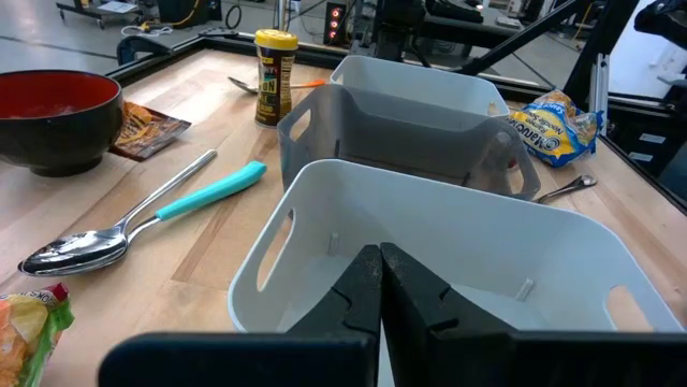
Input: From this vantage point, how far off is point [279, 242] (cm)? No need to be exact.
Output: It's roughly 27 cm from the lens.
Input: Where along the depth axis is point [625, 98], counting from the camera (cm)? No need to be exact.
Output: 71 cm.
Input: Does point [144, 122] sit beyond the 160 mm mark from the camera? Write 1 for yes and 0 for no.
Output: 1
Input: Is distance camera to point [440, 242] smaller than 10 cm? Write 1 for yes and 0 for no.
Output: 0
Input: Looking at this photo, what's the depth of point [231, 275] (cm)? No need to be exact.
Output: It's roughly 24 cm from the lens.
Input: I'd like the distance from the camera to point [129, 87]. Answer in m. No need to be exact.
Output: Point [129, 87] sits about 0.48 m away.
